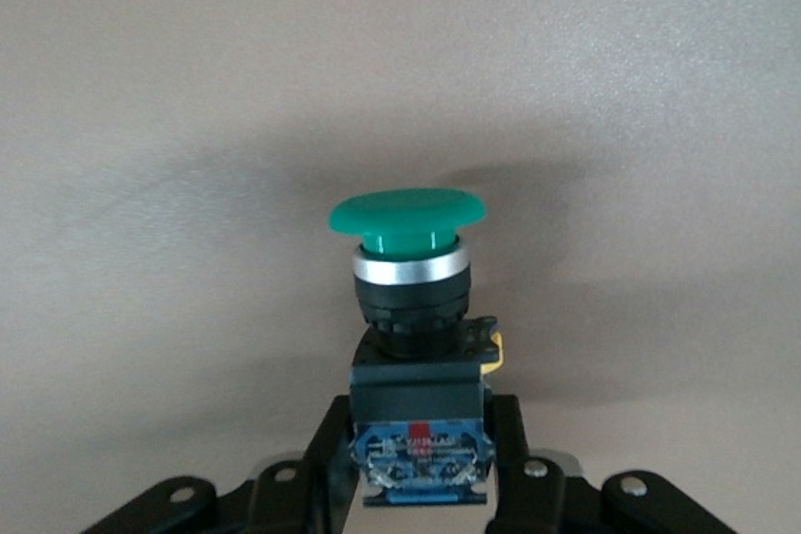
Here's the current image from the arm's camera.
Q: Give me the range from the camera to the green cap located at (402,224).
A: About 133 millimetres from the camera.
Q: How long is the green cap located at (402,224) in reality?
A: It's about 37 millimetres long.
